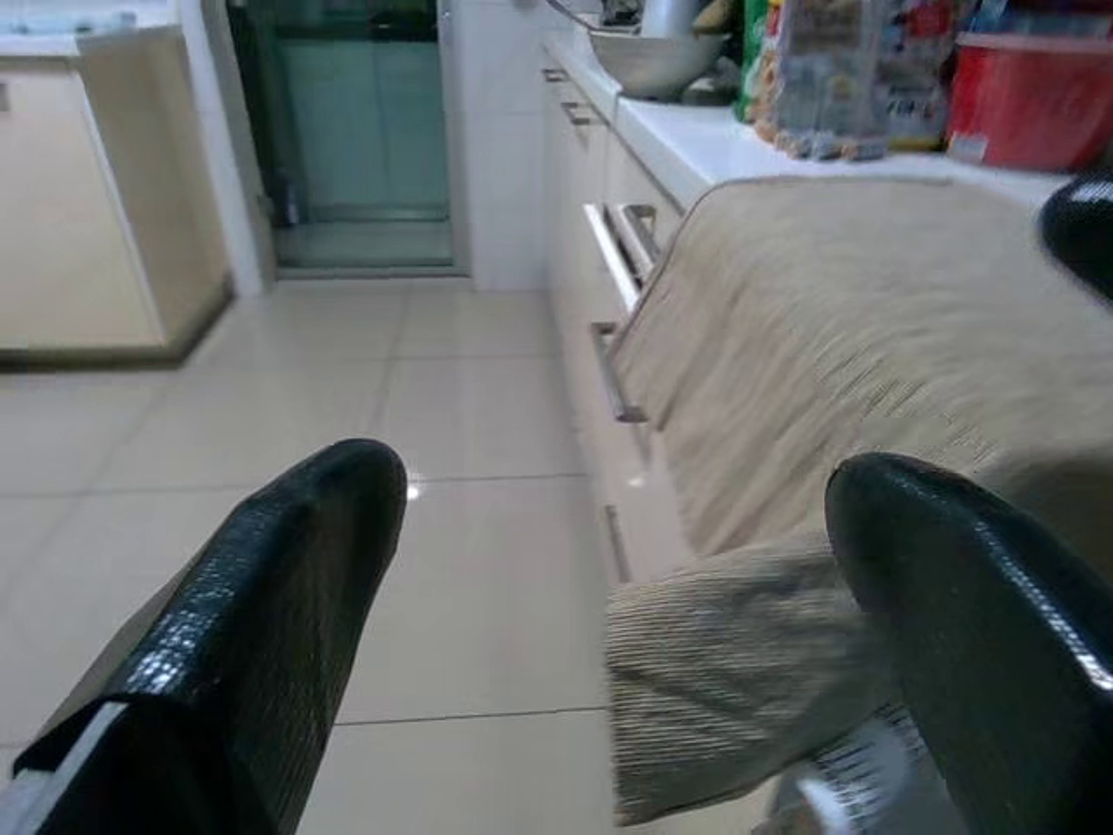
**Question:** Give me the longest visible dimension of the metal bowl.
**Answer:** 11.8cm

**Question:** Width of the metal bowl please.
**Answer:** 6.1cm

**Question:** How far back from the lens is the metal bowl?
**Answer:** 75.7cm

